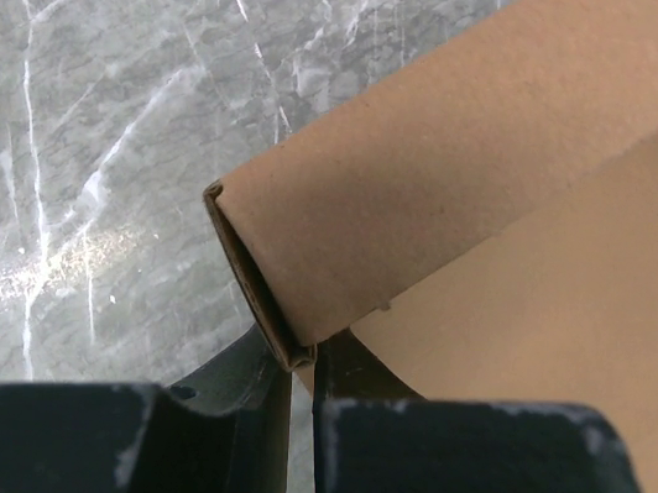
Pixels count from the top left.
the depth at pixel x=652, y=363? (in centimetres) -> Estimated at 22.1 centimetres.
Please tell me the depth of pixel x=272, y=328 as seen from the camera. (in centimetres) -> Looks like 10.0 centimetres.
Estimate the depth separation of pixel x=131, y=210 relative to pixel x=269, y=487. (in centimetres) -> by 19.4 centimetres
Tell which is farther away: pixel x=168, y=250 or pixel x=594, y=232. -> Pixel x=168, y=250 is more distant.
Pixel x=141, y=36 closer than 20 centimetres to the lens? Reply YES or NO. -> NO
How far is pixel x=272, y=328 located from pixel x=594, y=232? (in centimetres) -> About 18.1 centimetres apart.
